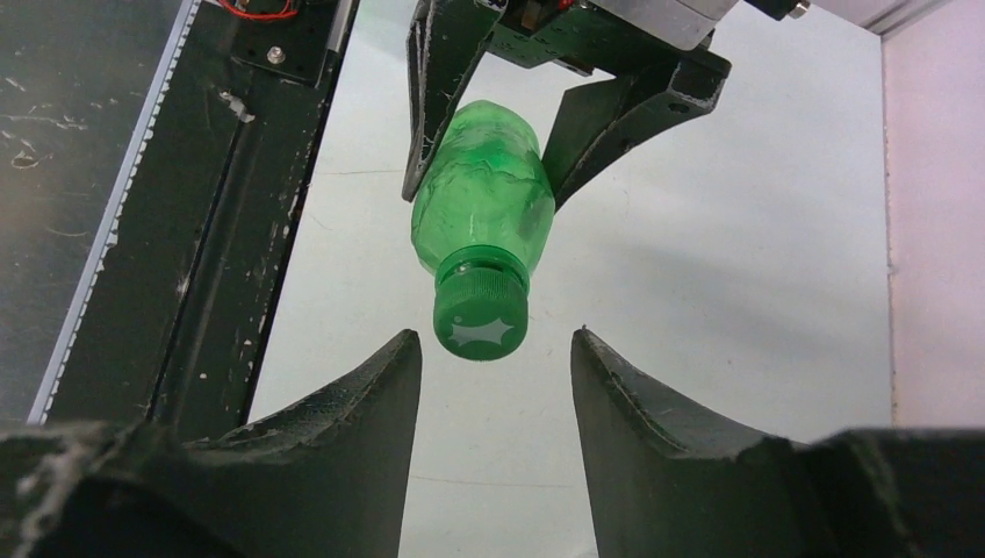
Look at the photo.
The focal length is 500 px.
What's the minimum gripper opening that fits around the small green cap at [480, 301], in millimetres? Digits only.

29

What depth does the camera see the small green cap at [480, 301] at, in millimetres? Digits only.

149

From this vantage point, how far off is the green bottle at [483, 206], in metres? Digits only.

0.179

